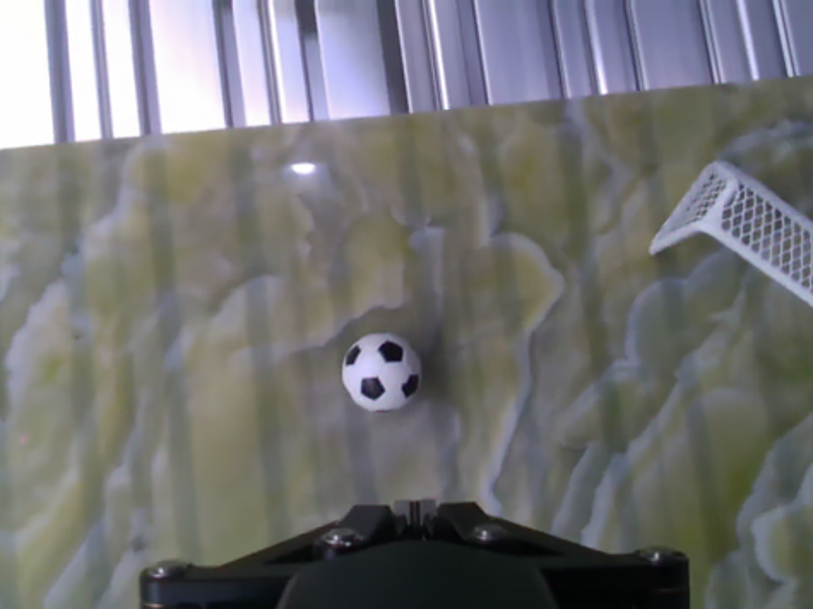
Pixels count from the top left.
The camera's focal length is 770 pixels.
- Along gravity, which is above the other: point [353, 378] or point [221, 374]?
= point [353, 378]
